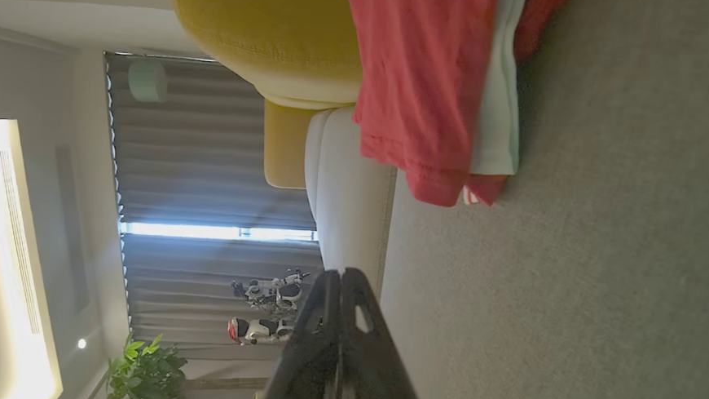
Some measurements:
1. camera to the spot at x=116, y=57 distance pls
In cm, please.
~349.9 cm
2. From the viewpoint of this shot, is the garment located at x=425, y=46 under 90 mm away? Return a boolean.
False
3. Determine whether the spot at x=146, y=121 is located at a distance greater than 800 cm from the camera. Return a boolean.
False
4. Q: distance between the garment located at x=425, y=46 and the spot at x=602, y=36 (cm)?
~7.0 cm
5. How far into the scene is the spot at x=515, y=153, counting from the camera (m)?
~0.197 m
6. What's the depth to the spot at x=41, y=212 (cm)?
~301.0 cm
